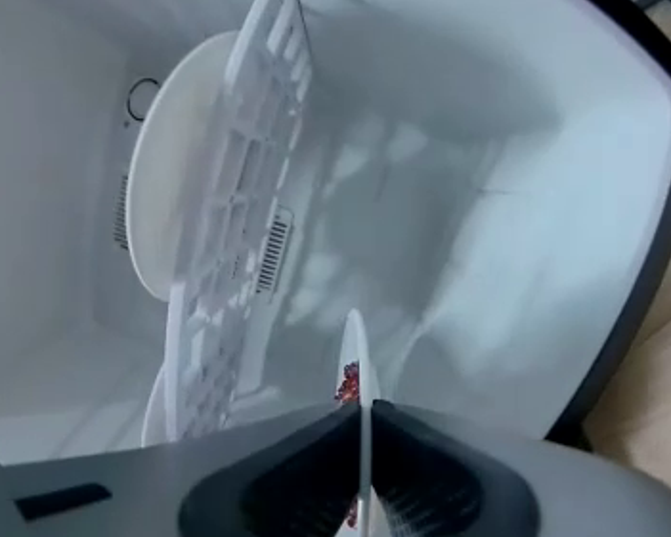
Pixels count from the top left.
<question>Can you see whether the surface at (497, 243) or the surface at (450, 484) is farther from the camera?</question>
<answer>surface at (497, 243)</answer>
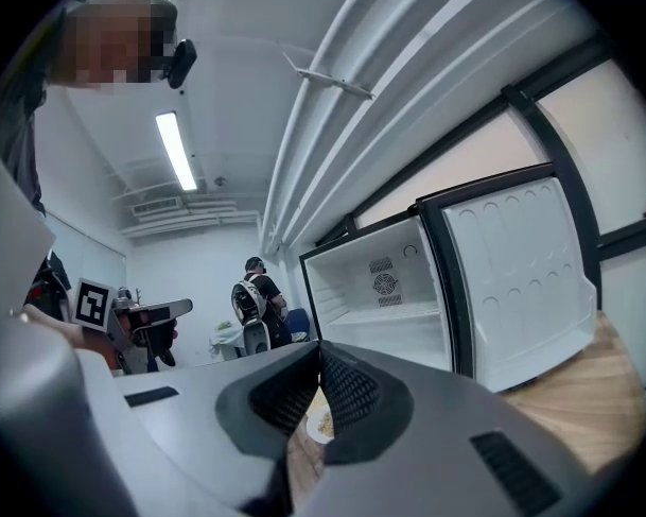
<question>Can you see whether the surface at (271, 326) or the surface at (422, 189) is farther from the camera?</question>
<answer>surface at (271, 326)</answer>
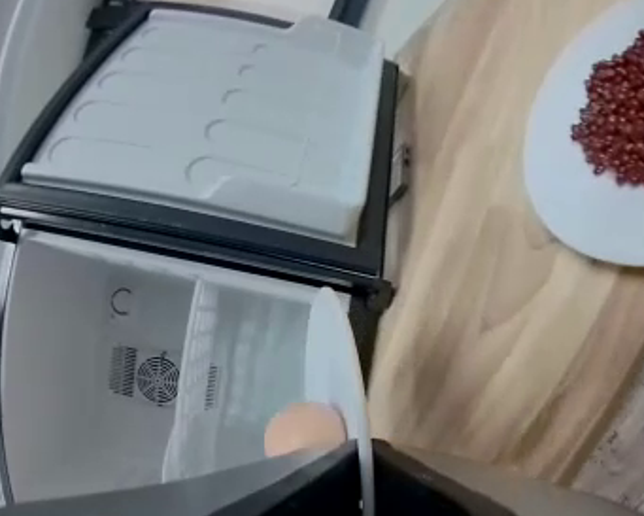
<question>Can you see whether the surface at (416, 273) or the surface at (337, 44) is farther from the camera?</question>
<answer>surface at (337, 44)</answer>
